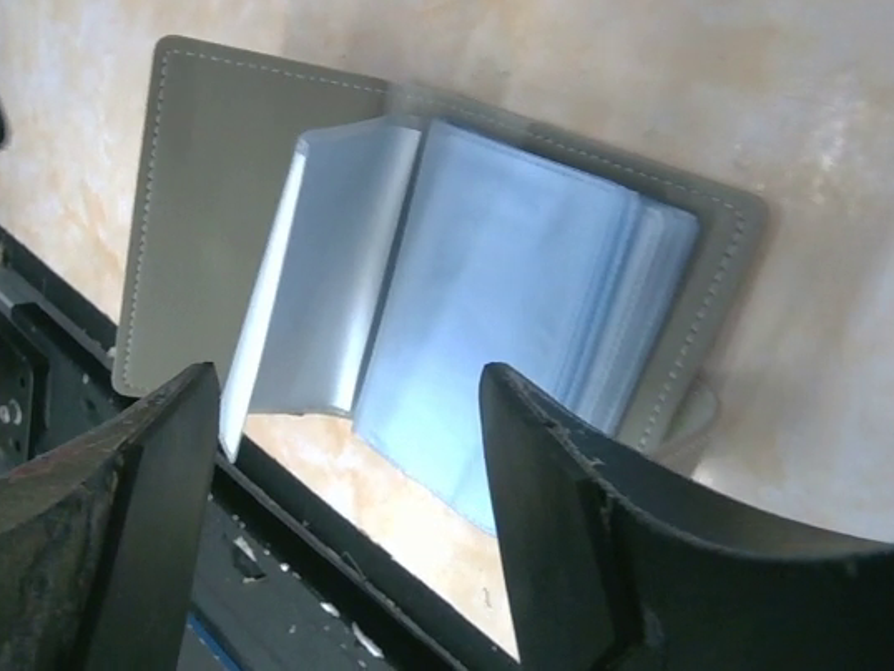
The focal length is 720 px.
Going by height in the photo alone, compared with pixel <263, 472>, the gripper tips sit higher.
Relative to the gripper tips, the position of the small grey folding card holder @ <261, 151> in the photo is higher.
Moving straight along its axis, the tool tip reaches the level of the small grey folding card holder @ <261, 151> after 3 inches.
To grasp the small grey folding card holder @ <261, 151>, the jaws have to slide left.
